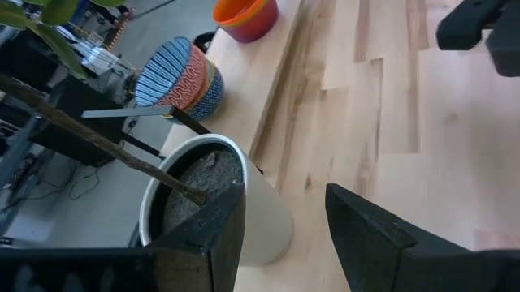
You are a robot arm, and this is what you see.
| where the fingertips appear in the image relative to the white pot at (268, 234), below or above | above |
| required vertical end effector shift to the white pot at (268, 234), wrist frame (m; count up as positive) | -0.12 |
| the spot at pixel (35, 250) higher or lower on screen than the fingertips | lower |
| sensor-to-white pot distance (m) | 0.28 |
